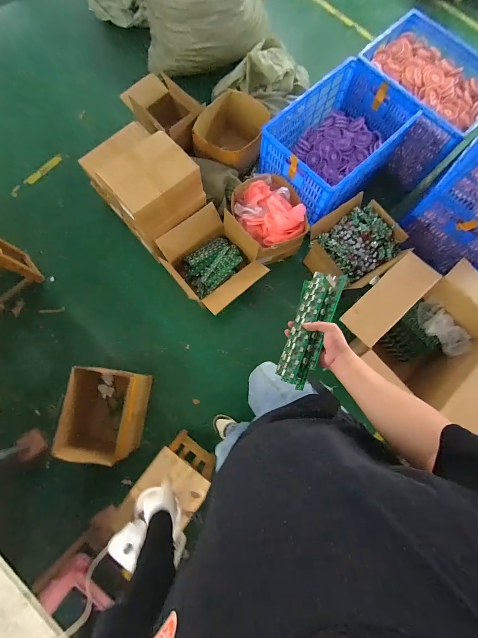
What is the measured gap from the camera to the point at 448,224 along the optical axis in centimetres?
126.0

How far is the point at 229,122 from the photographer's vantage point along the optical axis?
1.58m

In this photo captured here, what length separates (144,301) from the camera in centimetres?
156.6

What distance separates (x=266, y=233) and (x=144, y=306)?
0.75m

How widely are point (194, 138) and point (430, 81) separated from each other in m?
1.10

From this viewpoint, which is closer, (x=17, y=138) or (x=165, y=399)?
(x=165, y=399)

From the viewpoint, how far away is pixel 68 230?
65.79 inches

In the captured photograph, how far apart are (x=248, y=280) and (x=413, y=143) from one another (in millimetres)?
1011

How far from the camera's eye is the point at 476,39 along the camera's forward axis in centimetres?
173.7

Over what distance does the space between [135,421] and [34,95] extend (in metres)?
2.11

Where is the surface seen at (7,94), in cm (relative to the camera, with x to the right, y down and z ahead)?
(-139.2, -134.6, 172.2)

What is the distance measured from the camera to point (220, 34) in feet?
4.88

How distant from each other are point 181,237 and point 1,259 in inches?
31.57

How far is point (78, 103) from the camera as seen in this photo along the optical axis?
1971mm

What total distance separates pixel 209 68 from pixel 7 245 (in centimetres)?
142.7

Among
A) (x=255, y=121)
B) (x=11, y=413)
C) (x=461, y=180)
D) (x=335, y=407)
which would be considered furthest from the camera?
(x=255, y=121)

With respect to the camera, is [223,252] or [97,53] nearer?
[223,252]

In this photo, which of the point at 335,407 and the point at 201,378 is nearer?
the point at 335,407

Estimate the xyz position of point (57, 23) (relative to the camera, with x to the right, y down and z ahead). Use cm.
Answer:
(-107.4, -175.2, 169.8)

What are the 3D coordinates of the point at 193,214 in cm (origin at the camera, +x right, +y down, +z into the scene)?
(-20.4, -47.3, 129.8)

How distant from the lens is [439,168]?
1.48m

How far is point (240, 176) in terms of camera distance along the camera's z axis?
1556 mm

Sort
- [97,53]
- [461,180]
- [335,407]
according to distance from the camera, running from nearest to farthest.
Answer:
[335,407]
[461,180]
[97,53]
